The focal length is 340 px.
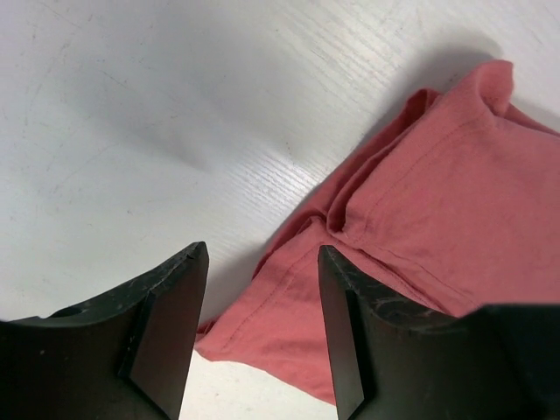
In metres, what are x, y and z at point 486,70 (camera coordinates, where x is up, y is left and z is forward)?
(0.062, -0.092, 0.147)

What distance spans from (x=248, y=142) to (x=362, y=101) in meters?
0.059

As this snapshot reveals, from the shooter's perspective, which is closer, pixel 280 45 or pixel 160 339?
pixel 160 339

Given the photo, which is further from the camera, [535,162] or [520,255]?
[520,255]

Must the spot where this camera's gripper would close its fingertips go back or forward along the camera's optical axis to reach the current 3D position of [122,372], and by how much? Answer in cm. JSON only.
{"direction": "back", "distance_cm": 8.0}

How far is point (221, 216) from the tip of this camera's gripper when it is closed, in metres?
0.056

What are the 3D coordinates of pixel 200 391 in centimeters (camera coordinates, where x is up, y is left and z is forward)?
(-14.8, 6.0, 28.3)

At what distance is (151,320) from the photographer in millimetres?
85

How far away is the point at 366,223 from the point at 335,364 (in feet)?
0.328

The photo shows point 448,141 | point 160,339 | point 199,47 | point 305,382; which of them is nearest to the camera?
point 160,339

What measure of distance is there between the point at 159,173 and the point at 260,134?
2.27 inches

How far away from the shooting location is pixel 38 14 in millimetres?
144

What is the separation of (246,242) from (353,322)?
0.432ft

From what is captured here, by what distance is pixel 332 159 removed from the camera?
181mm

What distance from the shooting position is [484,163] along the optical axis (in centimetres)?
18.3

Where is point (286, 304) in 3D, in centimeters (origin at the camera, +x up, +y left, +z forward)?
(-5.6, -0.8, 21.1)

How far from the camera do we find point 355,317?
0.080m

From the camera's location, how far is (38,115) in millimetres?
165

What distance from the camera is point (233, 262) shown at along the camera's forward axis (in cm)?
21.4

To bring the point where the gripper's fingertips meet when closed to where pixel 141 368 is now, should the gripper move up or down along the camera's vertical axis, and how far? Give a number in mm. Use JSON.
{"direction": "down", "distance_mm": 19}

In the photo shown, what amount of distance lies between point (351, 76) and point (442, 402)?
14.6 cm

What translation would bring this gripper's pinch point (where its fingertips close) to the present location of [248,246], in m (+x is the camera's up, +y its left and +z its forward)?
(-0.003, 0.009, 0.059)

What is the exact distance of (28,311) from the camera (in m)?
0.232

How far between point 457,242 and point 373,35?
5.24 inches

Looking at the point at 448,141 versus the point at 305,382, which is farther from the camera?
the point at 305,382

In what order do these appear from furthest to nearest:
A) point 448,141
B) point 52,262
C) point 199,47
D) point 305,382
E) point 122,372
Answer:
1. point 305,382
2. point 52,262
3. point 448,141
4. point 199,47
5. point 122,372

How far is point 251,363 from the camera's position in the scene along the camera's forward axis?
23.3 cm
